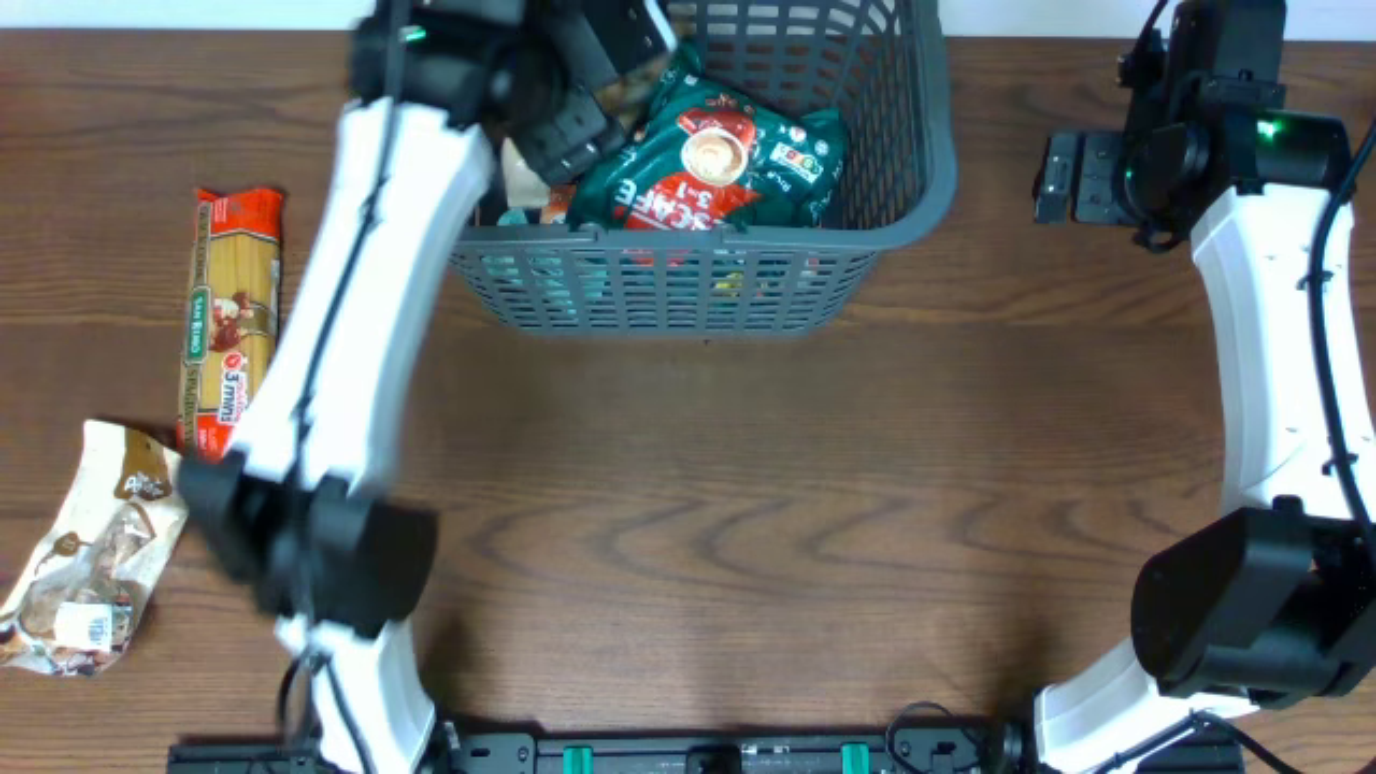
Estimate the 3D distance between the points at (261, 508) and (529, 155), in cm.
29.2
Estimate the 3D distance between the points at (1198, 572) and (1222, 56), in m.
0.303
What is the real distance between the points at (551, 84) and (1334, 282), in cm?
43.8
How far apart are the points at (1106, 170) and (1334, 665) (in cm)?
36.7
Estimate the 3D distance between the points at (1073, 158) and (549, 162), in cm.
38.1
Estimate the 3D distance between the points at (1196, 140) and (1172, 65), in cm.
10.0
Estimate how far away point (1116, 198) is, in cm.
69.6
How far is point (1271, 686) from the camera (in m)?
0.479
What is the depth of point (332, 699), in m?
0.586
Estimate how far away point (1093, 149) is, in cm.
69.7
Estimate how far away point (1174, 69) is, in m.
0.599
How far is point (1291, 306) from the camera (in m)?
0.477
